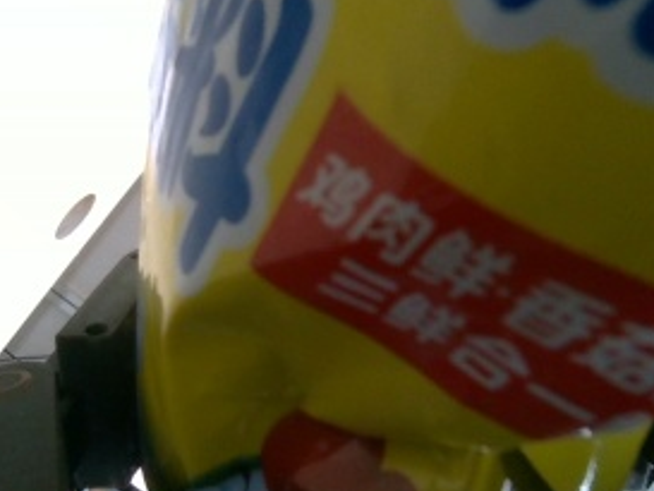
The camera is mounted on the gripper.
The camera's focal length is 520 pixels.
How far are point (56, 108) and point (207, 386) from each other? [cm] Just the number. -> 29.3
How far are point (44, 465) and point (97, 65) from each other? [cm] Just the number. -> 32.2
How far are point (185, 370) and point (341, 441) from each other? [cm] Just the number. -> 2.0
